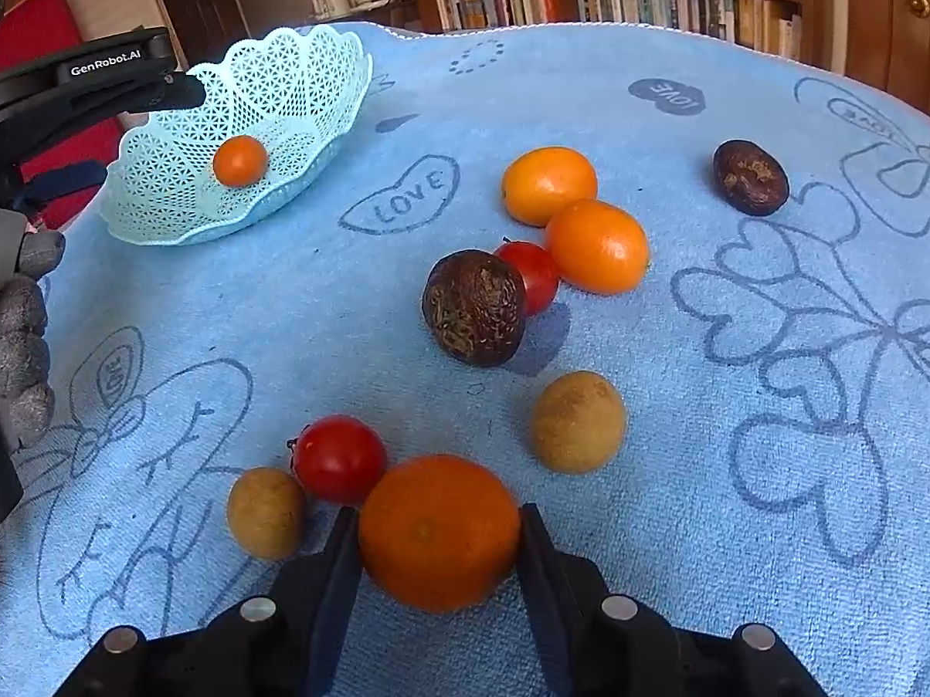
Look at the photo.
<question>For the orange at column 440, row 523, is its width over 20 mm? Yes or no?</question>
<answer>Yes</answer>
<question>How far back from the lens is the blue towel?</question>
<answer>Around 126 mm.</answer>
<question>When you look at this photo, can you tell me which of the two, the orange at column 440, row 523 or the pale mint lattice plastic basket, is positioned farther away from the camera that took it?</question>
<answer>The pale mint lattice plastic basket, I'd say.</answer>
